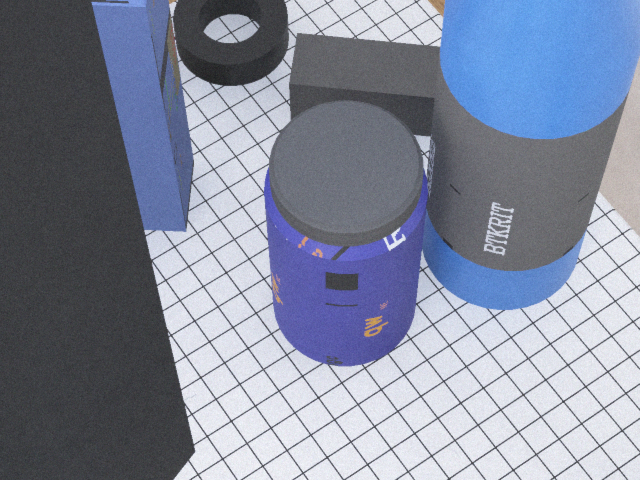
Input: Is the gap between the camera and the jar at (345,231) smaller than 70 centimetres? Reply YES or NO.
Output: YES
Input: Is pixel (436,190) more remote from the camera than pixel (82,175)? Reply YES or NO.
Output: YES
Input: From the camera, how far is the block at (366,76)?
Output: 72.7 centimetres
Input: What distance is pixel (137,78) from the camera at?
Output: 61.3 centimetres
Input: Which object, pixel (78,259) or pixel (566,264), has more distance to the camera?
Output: pixel (566,264)
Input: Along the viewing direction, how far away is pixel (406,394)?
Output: 68.7 centimetres
